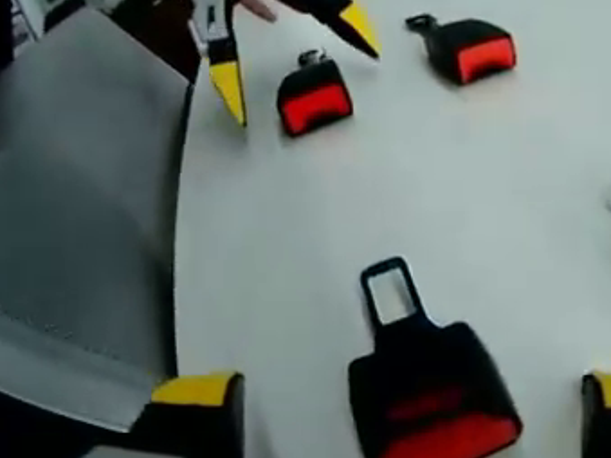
The depth at the point at column 393, row 208 is 191 millimeters.
Along the camera's viewing axis, the point at column 119, row 307 is 208 millimeters out.
A straight line from the point at column 492, row 107 to the point at column 393, row 208 would be 99 millimeters long.
The estimated depth of the point at column 492, row 107 from the camera is 210 millimeters.
Measured in 3D, the distance from the point at column 601, row 240 to the point at column 98, row 146 is 348 millimeters.
The camera's distance to the point at column 265, row 27 comes out to 518 millimeters.
Measured in 3D, the distance from the point at column 265, row 27 to the point at column 119, row 307 is 466 millimeters.
